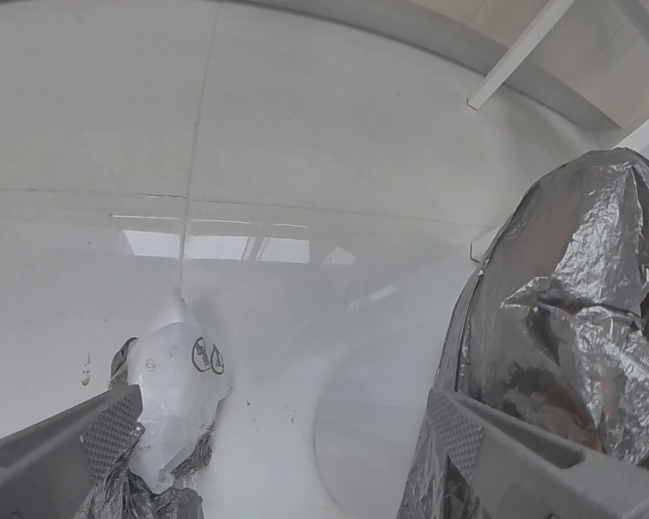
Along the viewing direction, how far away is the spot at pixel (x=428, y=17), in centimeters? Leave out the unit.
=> 51
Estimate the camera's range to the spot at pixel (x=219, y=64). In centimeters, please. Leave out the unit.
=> 39
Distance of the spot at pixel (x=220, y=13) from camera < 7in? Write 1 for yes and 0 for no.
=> 0
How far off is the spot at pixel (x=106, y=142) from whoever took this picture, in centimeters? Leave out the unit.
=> 29
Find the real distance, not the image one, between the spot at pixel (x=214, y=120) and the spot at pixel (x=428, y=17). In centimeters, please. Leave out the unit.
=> 49
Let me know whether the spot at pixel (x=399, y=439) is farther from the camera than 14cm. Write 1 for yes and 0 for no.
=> 1
